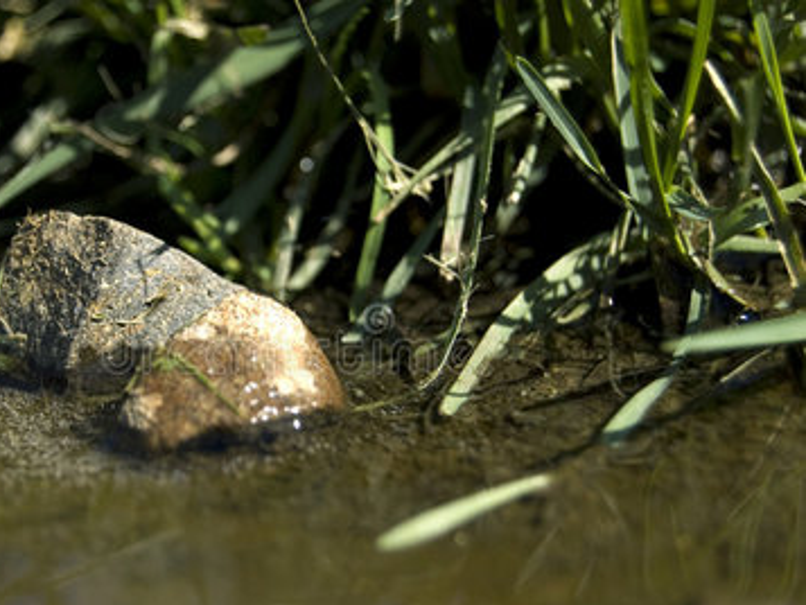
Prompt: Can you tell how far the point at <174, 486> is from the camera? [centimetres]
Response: The camera is 48.9cm from the point at <174, 486>.

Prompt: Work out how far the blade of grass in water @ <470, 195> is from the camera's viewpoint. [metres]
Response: Roughly 0.580m.

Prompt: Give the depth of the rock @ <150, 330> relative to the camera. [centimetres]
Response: Estimated at 53.8cm.

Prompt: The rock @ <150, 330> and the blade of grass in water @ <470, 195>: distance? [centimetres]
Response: Just about 10.8cm.

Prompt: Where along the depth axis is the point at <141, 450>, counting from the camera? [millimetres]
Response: The point at <141, 450> sits about 506mm away.

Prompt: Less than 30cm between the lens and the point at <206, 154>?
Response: no

